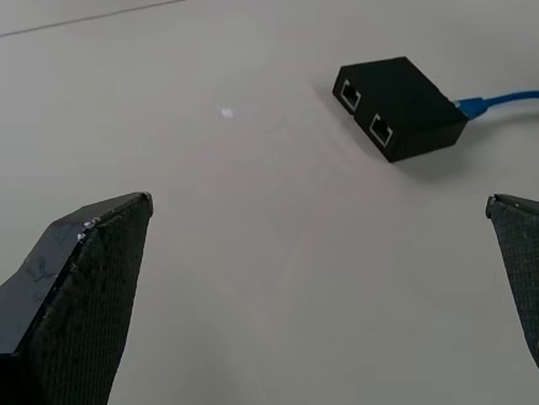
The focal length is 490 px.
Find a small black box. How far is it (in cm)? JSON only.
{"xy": [394, 103], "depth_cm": 23.7}
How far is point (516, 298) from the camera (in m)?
0.093
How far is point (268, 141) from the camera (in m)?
0.234
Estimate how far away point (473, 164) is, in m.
0.248
